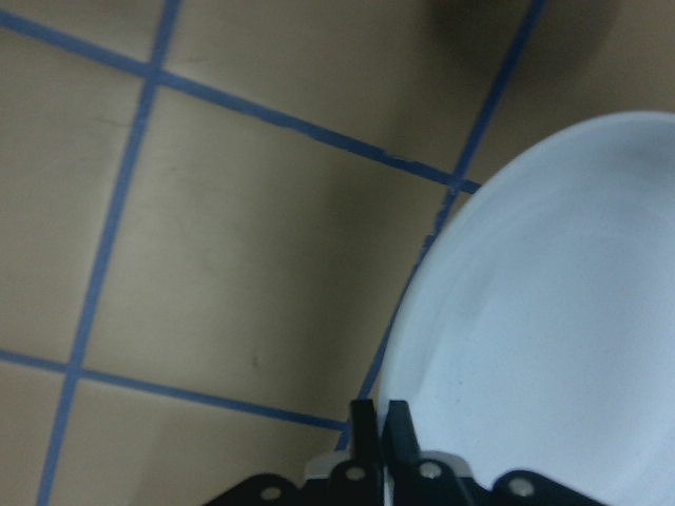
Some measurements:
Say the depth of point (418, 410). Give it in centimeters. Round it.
19 cm
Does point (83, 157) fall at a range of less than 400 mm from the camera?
Yes
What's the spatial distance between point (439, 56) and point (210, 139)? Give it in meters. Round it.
0.16 m
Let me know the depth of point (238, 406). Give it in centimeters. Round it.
37 cm
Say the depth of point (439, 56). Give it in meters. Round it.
0.33 m
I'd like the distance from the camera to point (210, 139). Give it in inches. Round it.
12 in
